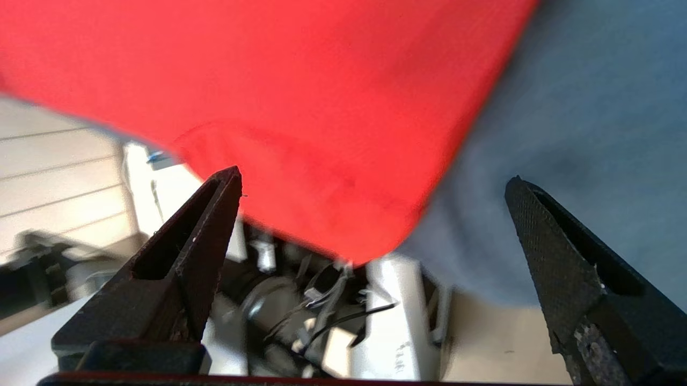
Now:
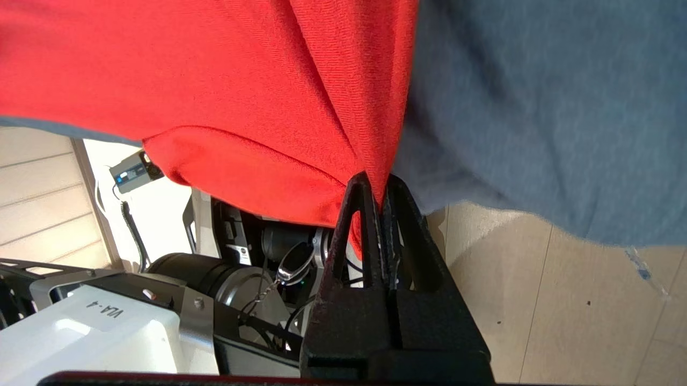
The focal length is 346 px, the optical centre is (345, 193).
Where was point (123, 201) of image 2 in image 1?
[153, 179]
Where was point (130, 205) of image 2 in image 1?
[157, 183]
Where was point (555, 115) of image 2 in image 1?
[649, 268]
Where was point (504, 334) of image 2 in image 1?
[512, 364]
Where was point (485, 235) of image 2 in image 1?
hidden
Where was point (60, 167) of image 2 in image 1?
[96, 138]
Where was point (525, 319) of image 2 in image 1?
[535, 352]
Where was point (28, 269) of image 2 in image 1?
[69, 250]
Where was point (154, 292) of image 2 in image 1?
hidden
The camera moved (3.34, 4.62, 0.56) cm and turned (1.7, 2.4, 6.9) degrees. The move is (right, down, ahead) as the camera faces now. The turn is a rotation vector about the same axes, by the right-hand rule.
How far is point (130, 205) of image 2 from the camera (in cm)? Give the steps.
Same point in image 1: (157, 183)
Lens distortion: small
Corrected for the turn = (157, 183) rotated by (-1.7, -2.4, -6.9) degrees = (138, 217)
Disparity in y = 217 - 205 = 12 px
Pixels from centre = 217 - 193 = 24 px
Depth = (focal length * move down - pixels from centre * move ahead) / disparity = (346 * 4.62 - 24 * 0.56) / 12 = (1598.52 - 13.44) / 12 = 1585.08 / 12 = 132.1 cm
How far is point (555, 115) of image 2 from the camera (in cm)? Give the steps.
Same point in image 1: (649, 268)
Lens distortion: small
Corrected for the turn = (649, 268) rotated by (-1.7, -2.4, -6.9) degrees = (633, 241)
Disparity in y = 241 - 115 = 126 px
Pixels from centre = 241 - 193 = 48 px
Depth = (focal length * move down - pixels from centre * move ahead) / disparity = (346 * 4.62 - 48 * 0.56) / 126 = (1598.52 - 26.88) / 126 = 1571.64 / 126 = 12.5 cm
